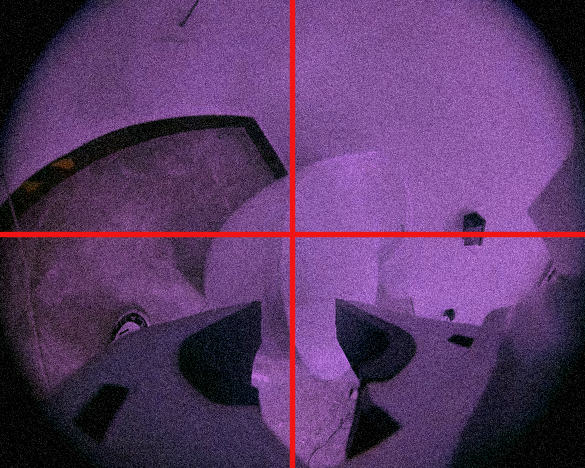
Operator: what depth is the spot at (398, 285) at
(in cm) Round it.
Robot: 96
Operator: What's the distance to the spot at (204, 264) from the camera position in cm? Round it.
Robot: 41
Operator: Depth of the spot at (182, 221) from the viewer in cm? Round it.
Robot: 38
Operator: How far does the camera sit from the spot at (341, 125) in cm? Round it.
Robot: 55
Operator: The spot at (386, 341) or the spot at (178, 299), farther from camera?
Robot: spot at (178, 299)
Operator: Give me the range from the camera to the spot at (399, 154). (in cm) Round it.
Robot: 52
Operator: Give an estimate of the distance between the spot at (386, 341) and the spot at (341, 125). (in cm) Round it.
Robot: 78
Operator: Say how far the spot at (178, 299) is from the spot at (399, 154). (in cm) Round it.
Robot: 104
